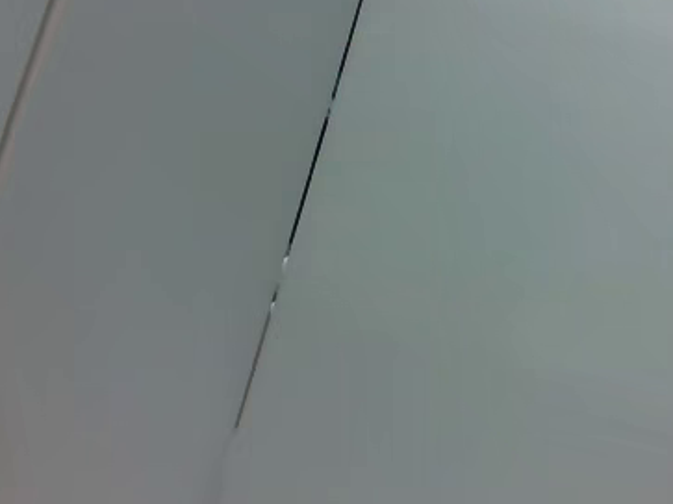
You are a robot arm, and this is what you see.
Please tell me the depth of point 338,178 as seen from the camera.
about 0.947 m

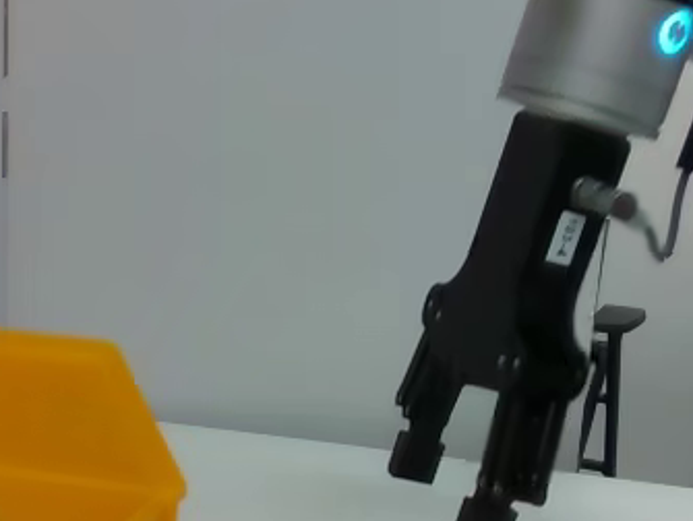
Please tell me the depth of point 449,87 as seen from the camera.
about 0.809 m

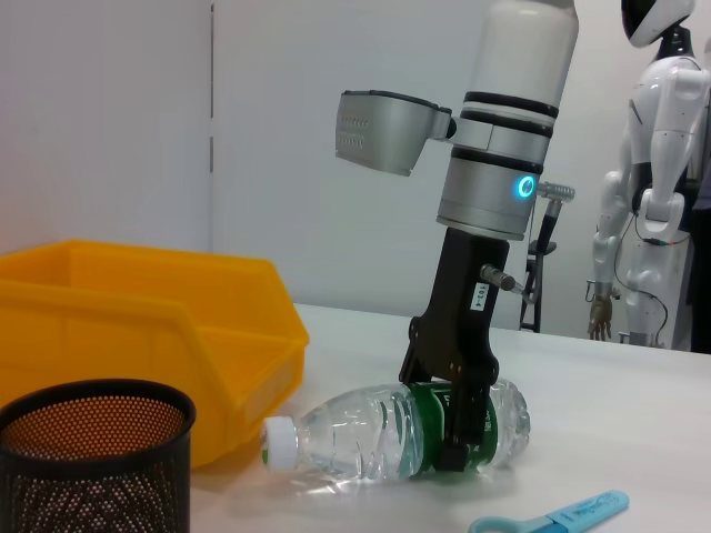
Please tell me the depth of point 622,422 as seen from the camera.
about 0.552 m

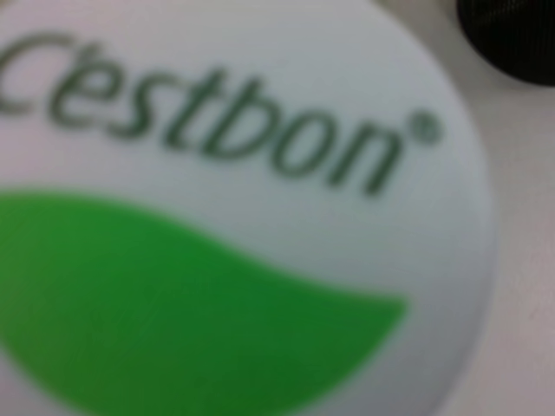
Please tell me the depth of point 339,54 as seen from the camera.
about 0.245 m

